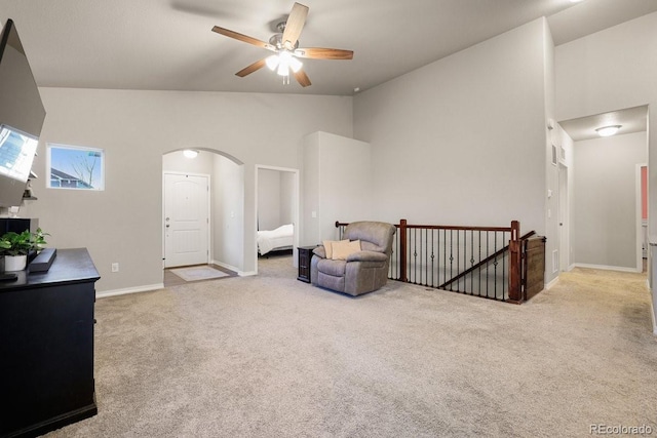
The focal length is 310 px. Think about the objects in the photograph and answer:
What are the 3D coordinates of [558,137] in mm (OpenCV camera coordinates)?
(3739, -1316, 4992)

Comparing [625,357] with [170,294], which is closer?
[625,357]

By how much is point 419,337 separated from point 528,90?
377cm

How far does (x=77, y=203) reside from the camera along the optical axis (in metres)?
4.04

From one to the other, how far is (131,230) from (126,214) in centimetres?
23

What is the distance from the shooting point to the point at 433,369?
221 cm

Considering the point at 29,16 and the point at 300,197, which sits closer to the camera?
the point at 29,16

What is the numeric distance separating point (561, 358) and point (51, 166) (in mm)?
5832

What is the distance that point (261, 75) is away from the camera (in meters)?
4.71

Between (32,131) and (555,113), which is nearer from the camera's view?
(32,131)

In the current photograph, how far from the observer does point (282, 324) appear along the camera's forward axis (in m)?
3.12

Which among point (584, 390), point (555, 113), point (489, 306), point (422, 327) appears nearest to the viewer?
point (584, 390)

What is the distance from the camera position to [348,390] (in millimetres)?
1967

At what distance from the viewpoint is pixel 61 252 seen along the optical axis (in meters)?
2.85

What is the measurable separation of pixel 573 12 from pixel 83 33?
5565 mm

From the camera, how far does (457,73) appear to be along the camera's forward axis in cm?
500

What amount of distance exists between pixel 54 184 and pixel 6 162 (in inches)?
100

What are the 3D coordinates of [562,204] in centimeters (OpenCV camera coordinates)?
(433, -27, 570)

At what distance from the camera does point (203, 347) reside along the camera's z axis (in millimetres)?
2615

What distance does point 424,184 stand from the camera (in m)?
5.50

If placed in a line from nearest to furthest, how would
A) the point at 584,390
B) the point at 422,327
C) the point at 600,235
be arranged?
the point at 584,390 < the point at 422,327 < the point at 600,235

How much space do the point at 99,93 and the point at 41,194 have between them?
1.50 m

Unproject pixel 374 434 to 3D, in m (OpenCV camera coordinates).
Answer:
(0.23, 1.11, 1.58)
